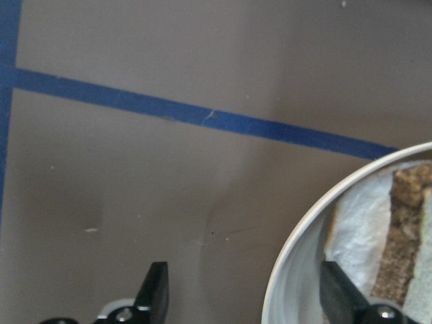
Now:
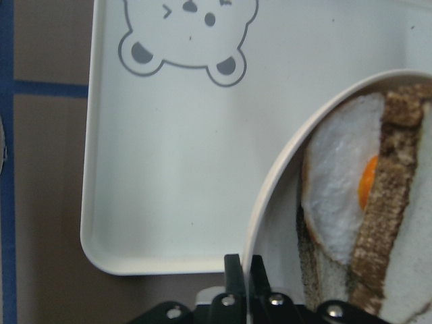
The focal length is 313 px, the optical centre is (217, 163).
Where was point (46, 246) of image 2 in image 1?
out of view
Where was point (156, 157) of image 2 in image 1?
out of view
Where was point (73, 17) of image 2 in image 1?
out of view
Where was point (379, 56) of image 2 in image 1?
out of view
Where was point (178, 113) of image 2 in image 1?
out of view
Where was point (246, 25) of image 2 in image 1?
out of view
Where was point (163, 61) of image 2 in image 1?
out of view
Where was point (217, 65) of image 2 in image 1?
out of view
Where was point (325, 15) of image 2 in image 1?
out of view
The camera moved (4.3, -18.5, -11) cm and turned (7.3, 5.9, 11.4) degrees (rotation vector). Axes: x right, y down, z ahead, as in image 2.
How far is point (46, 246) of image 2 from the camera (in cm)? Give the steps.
In image 1: out of view, so can't triangulate
Estimated depth ≈ 24.3 cm
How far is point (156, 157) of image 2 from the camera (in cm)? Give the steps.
In image 1: out of view, so can't triangulate
Estimated depth ≈ 25.5 cm
